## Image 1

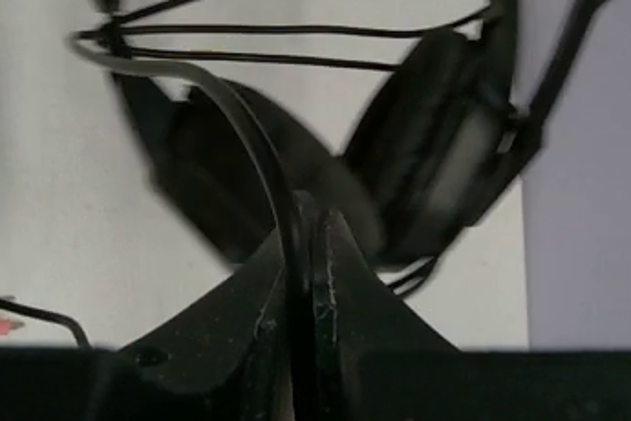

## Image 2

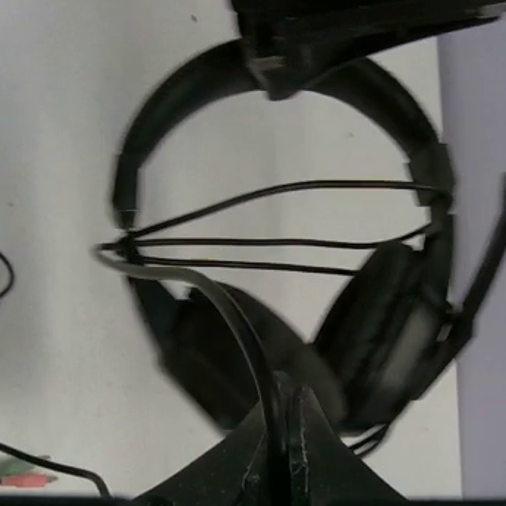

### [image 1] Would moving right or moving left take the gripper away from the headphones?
left

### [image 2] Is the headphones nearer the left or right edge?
right

